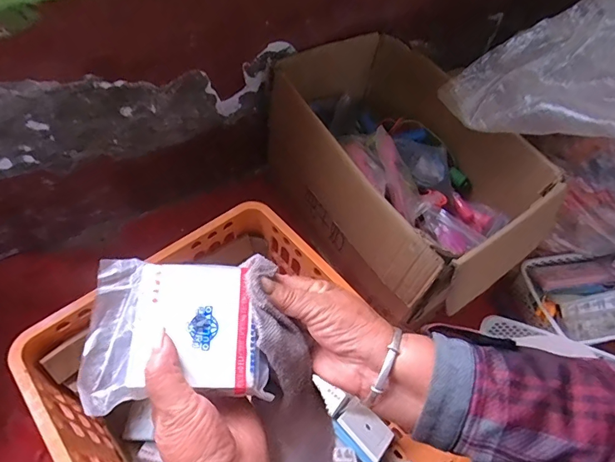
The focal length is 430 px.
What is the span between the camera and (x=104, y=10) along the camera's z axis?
647 mm

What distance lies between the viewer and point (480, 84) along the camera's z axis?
2.628 feet

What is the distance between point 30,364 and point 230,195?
2.065ft

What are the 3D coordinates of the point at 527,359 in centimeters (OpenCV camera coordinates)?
(16.3, 9.5, 31.6)

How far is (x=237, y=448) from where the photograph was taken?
290 mm

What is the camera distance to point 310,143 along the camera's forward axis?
82.4cm

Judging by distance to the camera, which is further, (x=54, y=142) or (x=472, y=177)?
(x=472, y=177)

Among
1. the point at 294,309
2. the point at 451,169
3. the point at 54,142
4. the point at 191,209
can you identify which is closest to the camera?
the point at 294,309

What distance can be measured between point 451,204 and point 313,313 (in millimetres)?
679

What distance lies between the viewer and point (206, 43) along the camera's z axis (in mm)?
781

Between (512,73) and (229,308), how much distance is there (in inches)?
27.71

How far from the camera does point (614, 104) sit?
0.665 m

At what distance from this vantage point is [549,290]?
0.890 metres

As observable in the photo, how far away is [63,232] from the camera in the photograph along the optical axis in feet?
3.054

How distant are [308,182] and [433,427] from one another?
63.7cm

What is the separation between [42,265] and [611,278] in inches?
47.95

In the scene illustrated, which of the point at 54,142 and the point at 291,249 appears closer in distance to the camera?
the point at 291,249

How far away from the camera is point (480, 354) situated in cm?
31.3

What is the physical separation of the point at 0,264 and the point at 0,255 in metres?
0.018

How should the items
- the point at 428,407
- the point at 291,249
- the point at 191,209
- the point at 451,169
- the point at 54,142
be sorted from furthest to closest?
the point at 191,209, the point at 451,169, the point at 54,142, the point at 291,249, the point at 428,407

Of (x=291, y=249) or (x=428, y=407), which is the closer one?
(x=428, y=407)

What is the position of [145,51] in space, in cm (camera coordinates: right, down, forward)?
(-27.7, -30.7, 73.0)

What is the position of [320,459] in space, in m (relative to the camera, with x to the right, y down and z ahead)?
(0.012, 0.206, 0.386)
